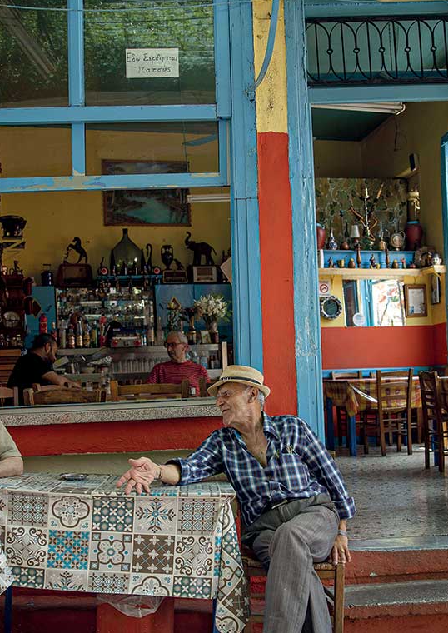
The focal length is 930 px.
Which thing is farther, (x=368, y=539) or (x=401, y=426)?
(x=401, y=426)

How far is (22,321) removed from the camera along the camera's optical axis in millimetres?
11439

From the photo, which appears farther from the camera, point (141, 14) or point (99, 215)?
point (99, 215)

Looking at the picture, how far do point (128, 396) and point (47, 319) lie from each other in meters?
5.89

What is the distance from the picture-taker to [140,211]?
12876 millimetres

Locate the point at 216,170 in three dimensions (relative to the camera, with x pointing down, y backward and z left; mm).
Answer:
(-808, -5182, 44)

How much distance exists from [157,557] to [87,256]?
912 centimetres

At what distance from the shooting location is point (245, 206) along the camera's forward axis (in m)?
5.08

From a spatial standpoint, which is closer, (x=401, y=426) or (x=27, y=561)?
(x=27, y=561)

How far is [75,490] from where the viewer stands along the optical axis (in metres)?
3.88

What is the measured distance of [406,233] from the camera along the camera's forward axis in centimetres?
1297

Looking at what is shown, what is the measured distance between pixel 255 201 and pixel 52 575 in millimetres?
2275

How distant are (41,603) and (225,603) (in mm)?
1300

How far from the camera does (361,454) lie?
11152 millimetres

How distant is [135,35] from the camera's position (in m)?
5.30

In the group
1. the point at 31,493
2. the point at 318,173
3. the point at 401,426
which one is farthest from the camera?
the point at 318,173

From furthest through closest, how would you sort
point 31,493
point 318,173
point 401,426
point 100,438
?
point 318,173 > point 401,426 > point 100,438 > point 31,493

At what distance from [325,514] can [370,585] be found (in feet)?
3.48

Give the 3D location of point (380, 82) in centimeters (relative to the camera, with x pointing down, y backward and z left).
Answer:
(-138, -555, -92)

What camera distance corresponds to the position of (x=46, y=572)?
3.89 m

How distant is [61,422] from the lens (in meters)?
4.96

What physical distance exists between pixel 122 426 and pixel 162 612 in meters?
1.23

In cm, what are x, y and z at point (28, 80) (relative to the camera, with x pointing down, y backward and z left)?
(-134, -532, 111)
